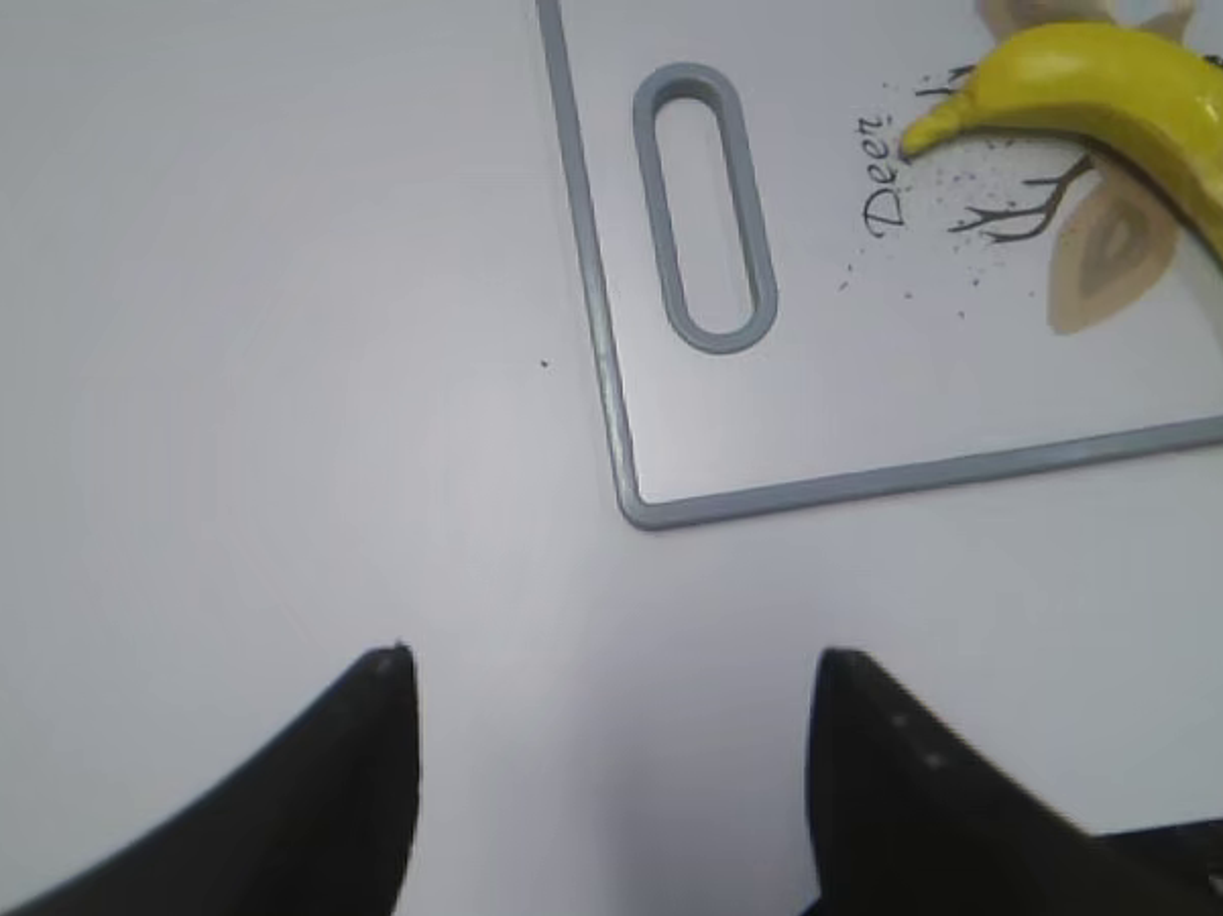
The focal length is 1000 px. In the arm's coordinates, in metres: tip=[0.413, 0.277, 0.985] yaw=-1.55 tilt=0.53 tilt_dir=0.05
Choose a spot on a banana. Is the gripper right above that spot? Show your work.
Banana: pixel (1130, 90)
Where the gripper would land: (614, 668)
Error right in the image ≈ 0.169 m
Error up in the image ≈ 0.190 m
Image right, in the arm's axes = (cos(yaw), sin(yaw)) = (cos(-1.55), sin(-1.55)) = (0.021, -1.000)
Image up, in the arm's axes = (-sin(yaw), cos(yaw)) = (1.000, 0.021)
Move = error right × image right + error up × image up = 0.169 × (0.021, -1.000) + 0.190 × (1.000, 0.021) = (0.194, -0.165) m
Target = tip + move = (0.413, 0.277) + (0.194, -0.165) = (0.607, 0.112) m
Distance to move = √(0.194² + (-0.165)²) = 0.255 m
Lined up (within 0.02 m)? 0.255 ≥ 0.02, so no
